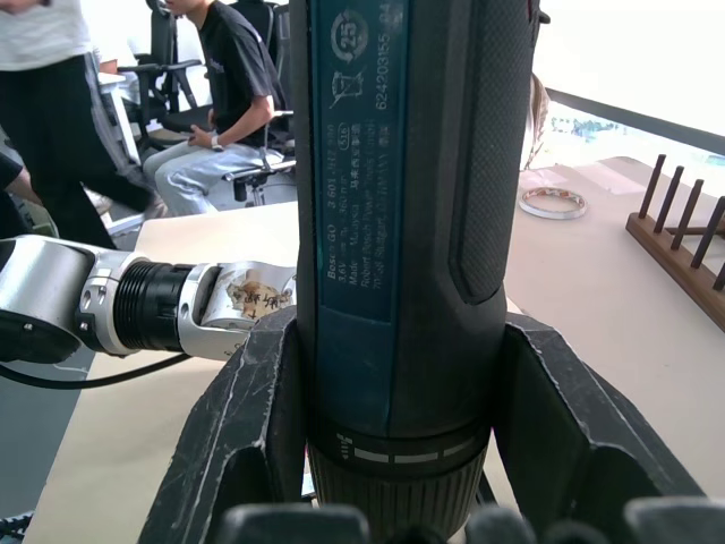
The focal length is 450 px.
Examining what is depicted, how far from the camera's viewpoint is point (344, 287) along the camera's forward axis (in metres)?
0.068

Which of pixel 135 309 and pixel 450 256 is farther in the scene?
pixel 135 309

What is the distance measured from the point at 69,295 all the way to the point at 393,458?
29.8cm

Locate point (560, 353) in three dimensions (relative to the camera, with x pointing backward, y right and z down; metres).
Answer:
(-0.072, 0.031, 0.014)

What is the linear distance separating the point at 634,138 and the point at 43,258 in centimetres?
97.4

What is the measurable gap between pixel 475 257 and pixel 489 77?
0.98 inches

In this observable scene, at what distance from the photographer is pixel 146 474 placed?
0.953 feet

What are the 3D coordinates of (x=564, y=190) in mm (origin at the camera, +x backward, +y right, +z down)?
(-650, 290, -112)

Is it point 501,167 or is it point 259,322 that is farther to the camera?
point 259,322

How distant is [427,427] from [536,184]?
678 mm

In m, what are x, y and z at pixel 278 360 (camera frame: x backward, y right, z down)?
(-0.071, -0.014, 0.015)

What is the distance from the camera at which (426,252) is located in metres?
0.064

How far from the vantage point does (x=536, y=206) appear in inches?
24.43

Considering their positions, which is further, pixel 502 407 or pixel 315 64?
pixel 502 407

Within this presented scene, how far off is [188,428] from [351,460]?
31mm

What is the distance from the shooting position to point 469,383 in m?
0.075

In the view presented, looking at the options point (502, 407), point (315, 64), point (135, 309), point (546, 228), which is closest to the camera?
point (315, 64)

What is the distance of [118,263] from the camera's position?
30.6cm

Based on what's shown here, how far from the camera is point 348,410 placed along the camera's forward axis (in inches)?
2.99

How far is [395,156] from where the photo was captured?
60 mm

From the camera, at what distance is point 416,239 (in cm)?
6.3

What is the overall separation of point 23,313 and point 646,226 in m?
0.614

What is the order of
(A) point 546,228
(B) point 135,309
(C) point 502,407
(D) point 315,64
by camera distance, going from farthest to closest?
1. (A) point 546,228
2. (B) point 135,309
3. (C) point 502,407
4. (D) point 315,64
